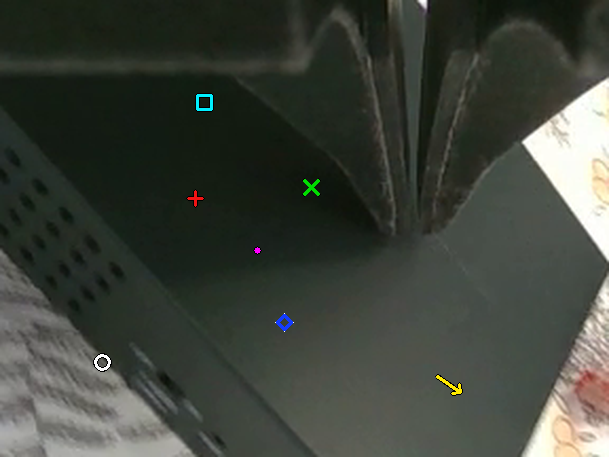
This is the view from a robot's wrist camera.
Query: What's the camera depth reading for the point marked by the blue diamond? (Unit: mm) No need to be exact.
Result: About 126 millimetres
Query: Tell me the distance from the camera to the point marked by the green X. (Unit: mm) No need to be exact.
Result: About 140 millimetres
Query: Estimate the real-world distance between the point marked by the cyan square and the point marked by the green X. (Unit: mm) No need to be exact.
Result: About 22 millimetres
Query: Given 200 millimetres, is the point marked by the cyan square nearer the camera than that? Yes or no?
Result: Yes
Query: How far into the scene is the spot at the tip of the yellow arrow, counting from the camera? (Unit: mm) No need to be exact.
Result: About 143 millimetres
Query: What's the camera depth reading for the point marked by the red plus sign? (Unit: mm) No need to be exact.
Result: About 126 millimetres
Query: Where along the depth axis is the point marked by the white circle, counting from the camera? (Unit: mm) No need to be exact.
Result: About 135 millimetres
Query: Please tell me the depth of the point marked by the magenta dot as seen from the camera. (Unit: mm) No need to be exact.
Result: About 129 millimetres
